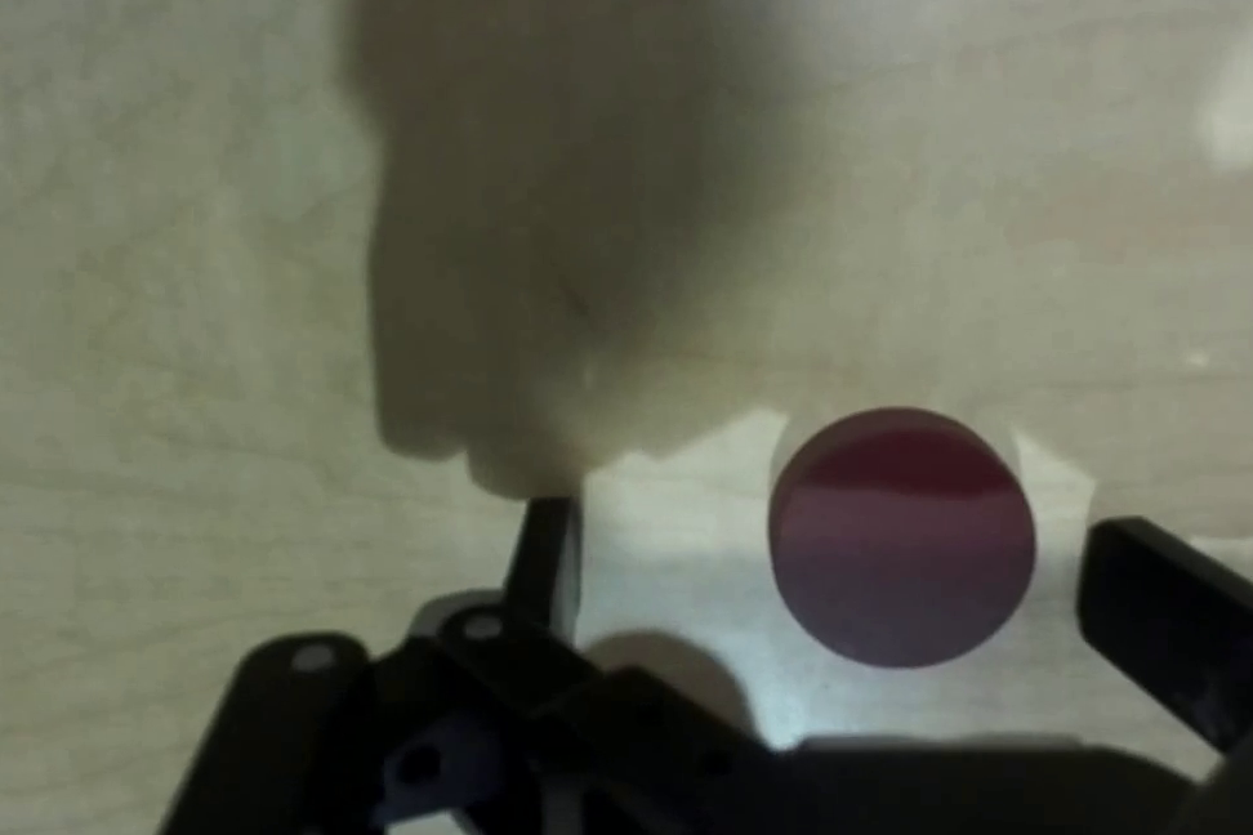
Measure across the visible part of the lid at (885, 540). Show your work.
Real size ~ 3.8 cm
Edge pixels: (772, 569), (1029, 505)
Size in the image = sqrt((1029 - 772)**2 + (569 - 505)**2) = 265 px
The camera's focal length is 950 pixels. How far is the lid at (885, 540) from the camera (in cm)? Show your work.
Depth = focal length * real size / size in the image = 950 * 3.8 / 265 = 13.6 cm
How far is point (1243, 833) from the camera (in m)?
0.075
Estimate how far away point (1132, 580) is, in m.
0.146
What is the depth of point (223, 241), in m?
0.150
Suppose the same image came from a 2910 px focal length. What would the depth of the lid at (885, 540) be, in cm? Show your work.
Depth = focal length * real size / size in the image = 2910 * 3.8 / 265 = 41.7 cm
